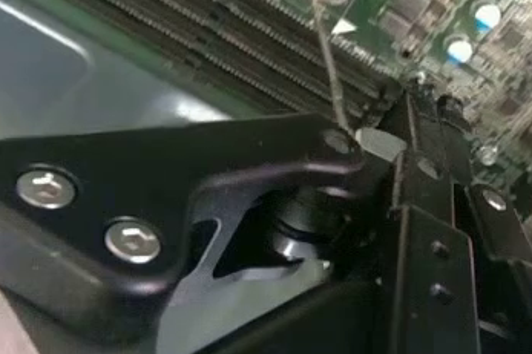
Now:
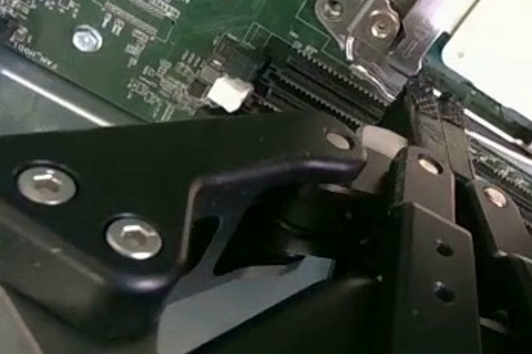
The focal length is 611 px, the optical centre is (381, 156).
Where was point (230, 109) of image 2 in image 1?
out of view
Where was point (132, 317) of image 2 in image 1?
on the gripper
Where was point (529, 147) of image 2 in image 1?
out of view
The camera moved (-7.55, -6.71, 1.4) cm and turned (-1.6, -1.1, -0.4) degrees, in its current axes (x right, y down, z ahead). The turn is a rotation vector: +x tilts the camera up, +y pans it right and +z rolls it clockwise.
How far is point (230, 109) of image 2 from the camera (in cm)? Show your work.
In image 1: out of view, so can't triangulate
Depth ≈ 15.8 cm
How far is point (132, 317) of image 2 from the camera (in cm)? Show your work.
In image 1: it moves with the camera, so can't triangulate
Depth ≈ 6.8 cm
